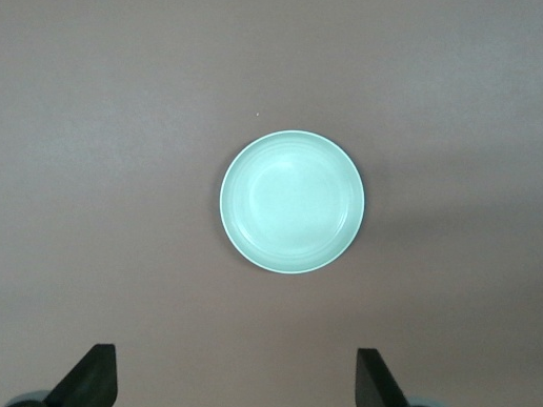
Can you tell how far pixel (220, 169) is from the camera (millimetres)? Leave out the unit.

531

Depth estimate for pixel (146, 195), please. I need it in millimetres. Leave out the unit.

534

What's the distance to pixel (443, 44) from the camera position (millimetres)? Leave out the unit.

502

